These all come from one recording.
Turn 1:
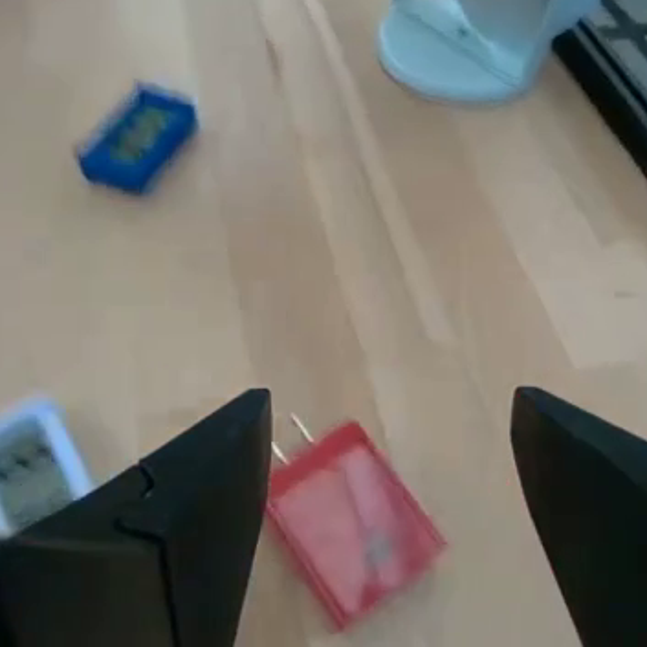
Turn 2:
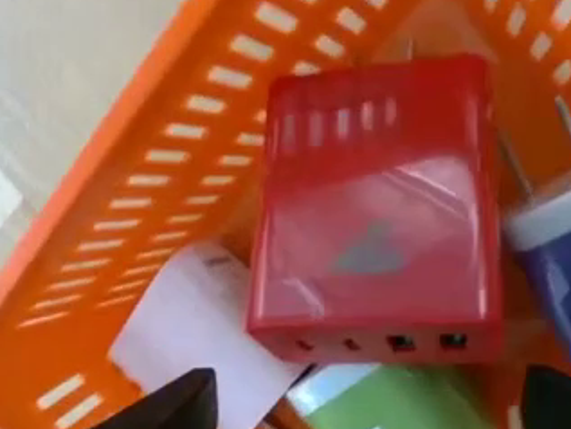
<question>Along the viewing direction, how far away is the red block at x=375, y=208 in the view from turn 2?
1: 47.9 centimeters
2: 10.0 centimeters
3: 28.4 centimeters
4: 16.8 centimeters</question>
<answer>2</answer>
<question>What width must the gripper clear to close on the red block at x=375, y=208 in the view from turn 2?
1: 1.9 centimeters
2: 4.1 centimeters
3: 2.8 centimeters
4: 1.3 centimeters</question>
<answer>2</answer>
